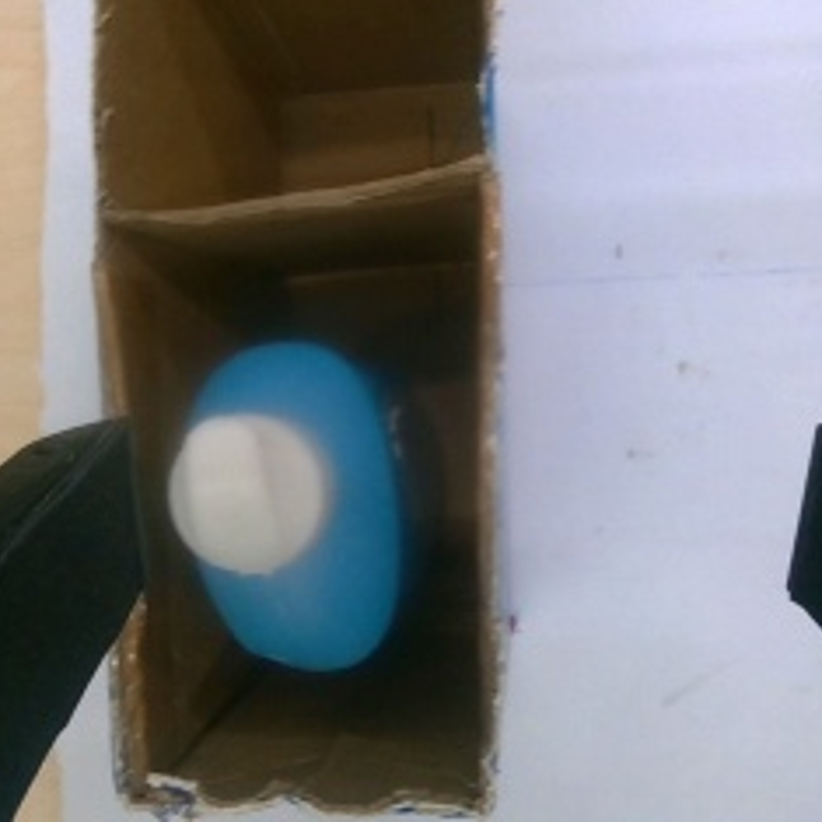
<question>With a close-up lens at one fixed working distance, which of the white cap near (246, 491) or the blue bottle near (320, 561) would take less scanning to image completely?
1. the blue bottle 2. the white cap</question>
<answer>2. the white cap</answer>
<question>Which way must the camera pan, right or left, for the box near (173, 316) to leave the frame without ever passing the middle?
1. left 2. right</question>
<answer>2. right</answer>
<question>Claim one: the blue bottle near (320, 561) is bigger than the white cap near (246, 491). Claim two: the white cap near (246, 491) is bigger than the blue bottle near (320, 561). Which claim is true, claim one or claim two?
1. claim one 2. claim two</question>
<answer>1. claim one</answer>
